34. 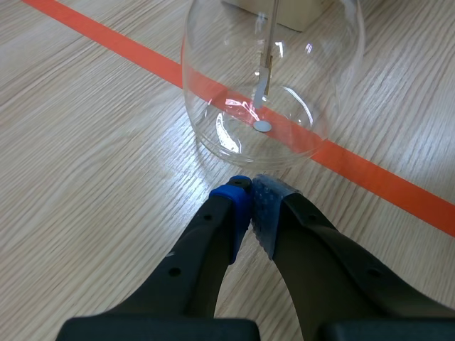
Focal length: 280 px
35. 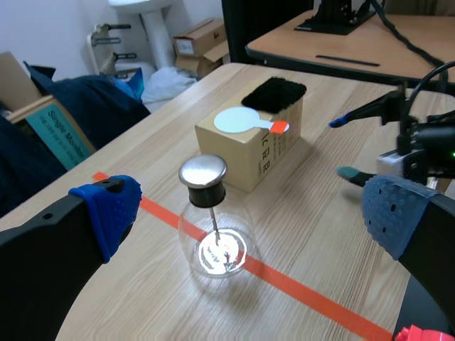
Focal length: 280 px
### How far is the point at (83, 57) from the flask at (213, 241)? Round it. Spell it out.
two hundred five centimetres

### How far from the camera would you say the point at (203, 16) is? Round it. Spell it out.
two hundred forty-five centimetres

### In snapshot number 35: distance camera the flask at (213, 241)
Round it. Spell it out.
thirty-two centimetres

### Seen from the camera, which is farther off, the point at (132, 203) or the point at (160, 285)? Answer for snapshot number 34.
the point at (132, 203)

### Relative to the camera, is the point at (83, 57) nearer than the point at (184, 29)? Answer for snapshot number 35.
yep

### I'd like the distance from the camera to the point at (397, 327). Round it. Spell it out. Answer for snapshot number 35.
twenty-nine centimetres

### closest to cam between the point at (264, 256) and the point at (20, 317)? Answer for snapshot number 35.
the point at (20, 317)

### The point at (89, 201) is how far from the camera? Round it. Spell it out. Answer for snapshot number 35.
eight centimetres

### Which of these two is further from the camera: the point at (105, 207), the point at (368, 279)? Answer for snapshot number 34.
the point at (105, 207)

